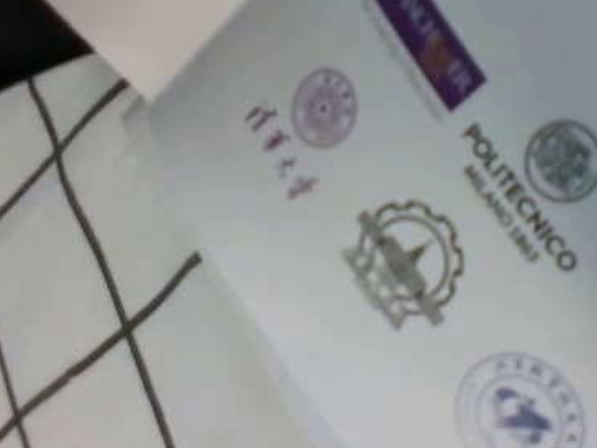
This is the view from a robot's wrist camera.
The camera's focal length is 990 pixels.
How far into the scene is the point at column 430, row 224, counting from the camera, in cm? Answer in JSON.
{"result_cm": 15.4}

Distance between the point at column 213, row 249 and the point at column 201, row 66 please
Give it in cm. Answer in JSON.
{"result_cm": 3.5}

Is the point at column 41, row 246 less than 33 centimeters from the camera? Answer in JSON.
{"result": true}

